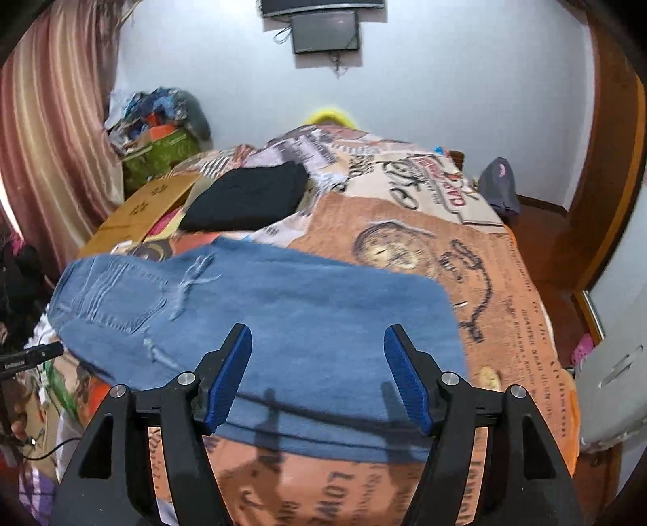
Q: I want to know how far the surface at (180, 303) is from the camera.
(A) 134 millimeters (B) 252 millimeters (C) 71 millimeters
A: (B)
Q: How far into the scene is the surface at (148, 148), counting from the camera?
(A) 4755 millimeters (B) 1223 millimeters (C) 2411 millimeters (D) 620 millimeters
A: (B)
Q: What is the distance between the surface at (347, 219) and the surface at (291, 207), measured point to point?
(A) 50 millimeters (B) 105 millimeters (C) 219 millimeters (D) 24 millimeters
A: (B)
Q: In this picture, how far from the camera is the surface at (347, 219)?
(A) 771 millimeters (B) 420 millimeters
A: (B)
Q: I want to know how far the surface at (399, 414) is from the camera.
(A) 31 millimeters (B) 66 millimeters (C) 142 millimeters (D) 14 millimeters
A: (C)
